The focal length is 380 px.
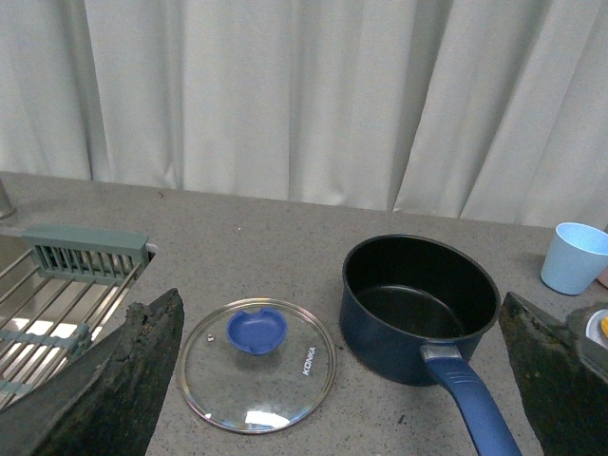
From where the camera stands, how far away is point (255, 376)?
39.7 cm

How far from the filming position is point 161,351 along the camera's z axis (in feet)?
0.279

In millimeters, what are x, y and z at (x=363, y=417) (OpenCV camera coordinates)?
(58, 179, 369)

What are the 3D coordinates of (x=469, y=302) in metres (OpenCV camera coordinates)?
(0.197, 0.081, 0.448)

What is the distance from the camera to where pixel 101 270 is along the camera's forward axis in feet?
2.019

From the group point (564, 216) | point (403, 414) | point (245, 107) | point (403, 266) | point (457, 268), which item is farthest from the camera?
point (564, 216)

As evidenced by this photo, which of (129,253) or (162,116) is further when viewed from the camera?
(162,116)

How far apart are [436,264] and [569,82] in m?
0.348

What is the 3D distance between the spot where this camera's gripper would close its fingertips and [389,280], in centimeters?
42.7

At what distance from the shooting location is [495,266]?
0.592m

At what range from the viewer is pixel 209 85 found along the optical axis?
61.7 centimetres

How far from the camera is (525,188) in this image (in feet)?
2.155

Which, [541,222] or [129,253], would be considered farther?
[541,222]

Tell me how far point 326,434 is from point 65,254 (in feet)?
1.637

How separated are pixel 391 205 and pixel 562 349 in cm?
64.6

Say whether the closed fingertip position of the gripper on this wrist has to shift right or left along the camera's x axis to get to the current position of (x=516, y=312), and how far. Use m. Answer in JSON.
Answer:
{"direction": "right", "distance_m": 0.042}

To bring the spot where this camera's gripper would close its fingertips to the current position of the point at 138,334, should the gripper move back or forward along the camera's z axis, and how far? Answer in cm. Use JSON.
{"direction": "back", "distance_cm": 2.4}

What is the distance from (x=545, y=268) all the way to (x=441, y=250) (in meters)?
0.210

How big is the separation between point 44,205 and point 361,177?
1.849ft

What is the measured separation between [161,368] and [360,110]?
579 millimetres

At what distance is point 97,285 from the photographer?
614 millimetres

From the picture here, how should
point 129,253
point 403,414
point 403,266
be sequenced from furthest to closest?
point 129,253 → point 403,266 → point 403,414

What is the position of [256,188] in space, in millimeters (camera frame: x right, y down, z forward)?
(-89, -86, 712)

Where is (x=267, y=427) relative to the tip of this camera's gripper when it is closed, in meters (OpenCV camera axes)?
(-0.044, 0.162, 0.252)

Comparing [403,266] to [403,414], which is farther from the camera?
[403,266]

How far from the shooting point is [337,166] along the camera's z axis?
2.219 ft

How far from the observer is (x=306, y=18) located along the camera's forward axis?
1.814 feet
